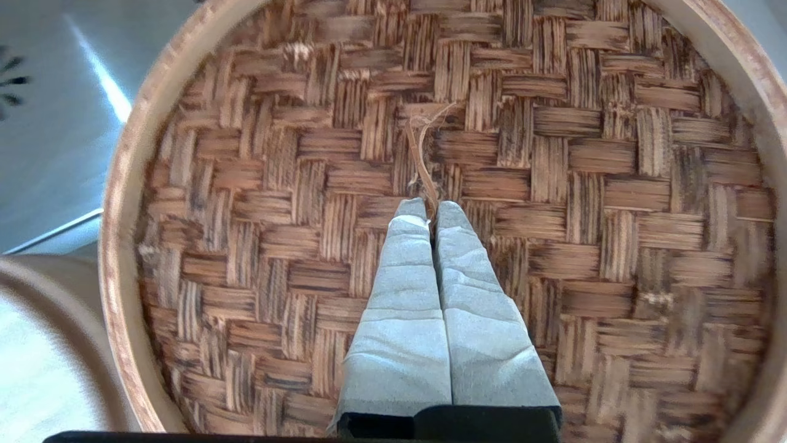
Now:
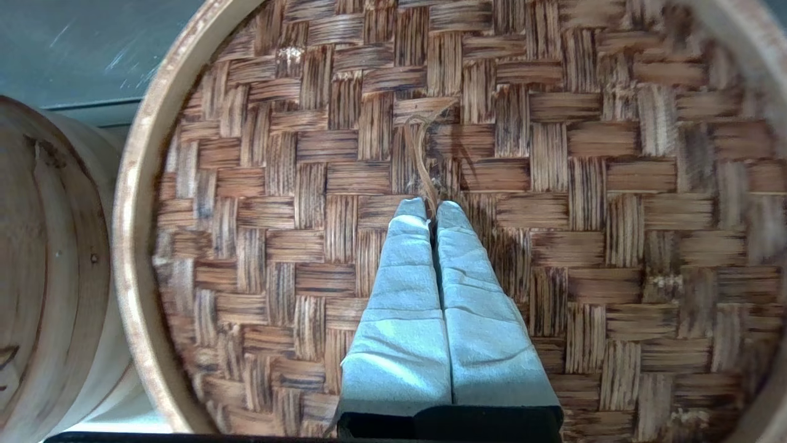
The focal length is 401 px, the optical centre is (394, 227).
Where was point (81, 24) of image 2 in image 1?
out of view
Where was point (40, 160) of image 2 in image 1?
out of view
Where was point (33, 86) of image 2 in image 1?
out of view
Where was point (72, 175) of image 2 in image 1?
out of view
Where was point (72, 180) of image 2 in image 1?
out of view
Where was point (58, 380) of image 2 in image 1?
out of view
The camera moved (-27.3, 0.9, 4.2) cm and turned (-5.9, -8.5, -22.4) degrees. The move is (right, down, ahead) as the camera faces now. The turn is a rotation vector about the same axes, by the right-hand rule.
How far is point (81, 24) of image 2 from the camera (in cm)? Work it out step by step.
Match in image 1: out of view, so can't triangulate
Estimated depth ~ 39.0 cm
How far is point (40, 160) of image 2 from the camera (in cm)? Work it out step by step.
Match in image 1: out of view, so can't triangulate
Estimated depth ~ 24.5 cm
